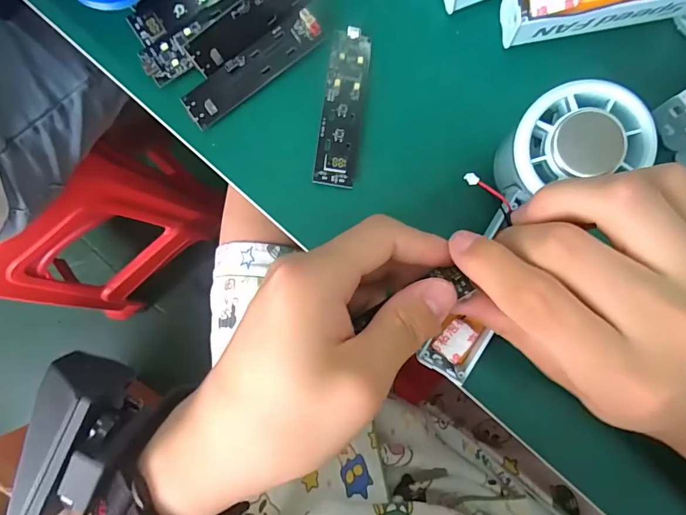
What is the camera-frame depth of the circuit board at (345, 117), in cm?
24.1
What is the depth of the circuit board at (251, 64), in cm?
24.5
